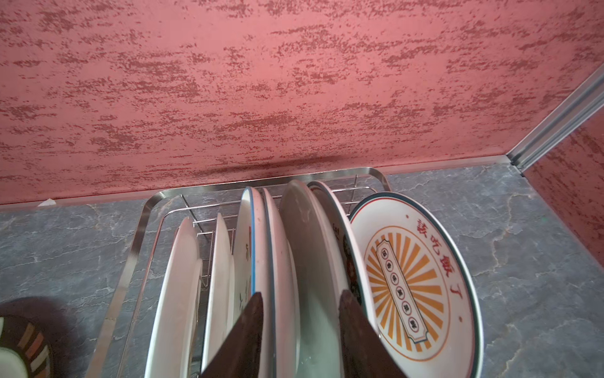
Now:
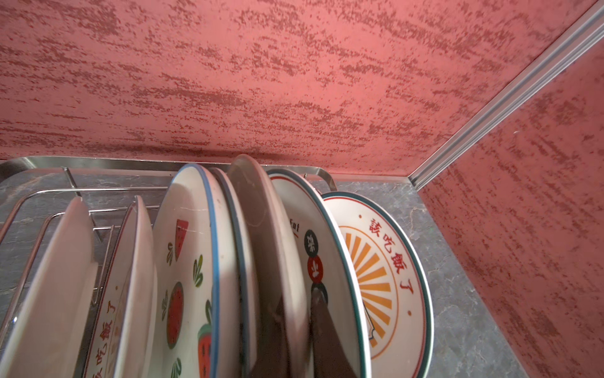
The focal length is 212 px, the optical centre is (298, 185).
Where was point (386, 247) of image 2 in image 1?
[434, 248]
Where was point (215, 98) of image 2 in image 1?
[271, 121]
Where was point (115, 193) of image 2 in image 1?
[213, 206]
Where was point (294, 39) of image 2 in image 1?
[328, 52]
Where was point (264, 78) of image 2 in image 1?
[308, 94]
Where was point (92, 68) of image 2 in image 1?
[189, 122]
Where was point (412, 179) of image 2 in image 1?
[513, 156]
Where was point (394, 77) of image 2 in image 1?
[454, 50]
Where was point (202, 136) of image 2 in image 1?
[267, 153]
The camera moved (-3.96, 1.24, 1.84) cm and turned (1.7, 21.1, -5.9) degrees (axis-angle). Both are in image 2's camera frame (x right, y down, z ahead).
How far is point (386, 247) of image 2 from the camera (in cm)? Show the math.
Match in image 1: (434, 248)
Lens distortion: small
Corrected for the turn = (434, 248) rotated by (-1.7, -21.1, 5.9) degrees = (336, 254)
Parallax in x = 336 − 386 = -50 px
Pixels from centre = 336 − 298 = 38 px
Depth = (focal length × move right − pixels from centre × move ahead) ÷ parallax = (212 × (-3.96) − 38 × 1.84) ÷ (-50) = (-839.52 − 69.92) ÷ (-50) = -909.44 ÷ (-50) = 18.2 cm
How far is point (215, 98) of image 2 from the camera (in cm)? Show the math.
Match in image 1: (271, 121)
Lens distortion: small, but non-square pixels can throw off triangulation
Depth ≈ 27.6 cm
